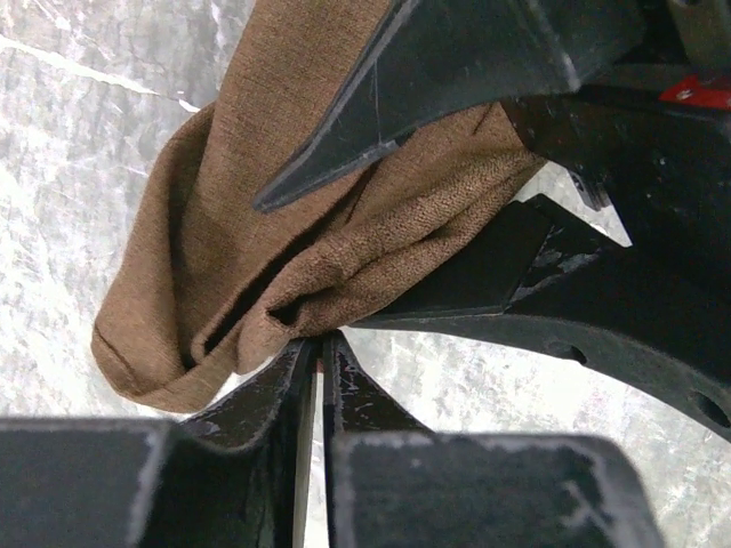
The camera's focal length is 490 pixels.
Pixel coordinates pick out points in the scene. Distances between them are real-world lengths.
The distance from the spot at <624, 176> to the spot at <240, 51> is 150 mm.
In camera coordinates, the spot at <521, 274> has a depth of 129 mm.
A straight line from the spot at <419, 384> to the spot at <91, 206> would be 176 mm long.
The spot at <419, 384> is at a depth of 221 mm.
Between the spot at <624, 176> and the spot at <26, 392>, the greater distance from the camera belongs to the spot at <26, 392>.
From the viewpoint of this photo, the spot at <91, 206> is 229 mm away.
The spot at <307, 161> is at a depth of 123 mm.
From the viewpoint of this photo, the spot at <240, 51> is 189 mm away.
